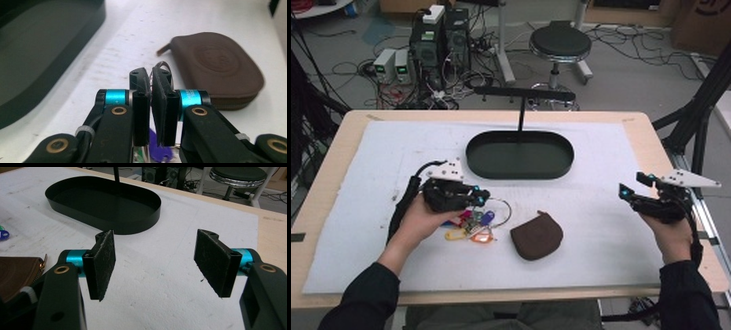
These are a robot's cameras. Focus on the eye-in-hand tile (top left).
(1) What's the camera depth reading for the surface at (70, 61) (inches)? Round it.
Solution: 9 inches or so.
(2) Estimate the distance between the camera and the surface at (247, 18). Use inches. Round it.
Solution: Estimated at 13 inches.
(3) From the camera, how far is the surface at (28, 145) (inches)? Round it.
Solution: 6 inches, roughly.
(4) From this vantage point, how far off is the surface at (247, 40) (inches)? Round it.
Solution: Estimated at 12 inches.
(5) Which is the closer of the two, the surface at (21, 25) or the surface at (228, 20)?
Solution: The surface at (21, 25) is in front.
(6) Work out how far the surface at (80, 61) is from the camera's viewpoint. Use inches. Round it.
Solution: Somewhere near 9 inches.
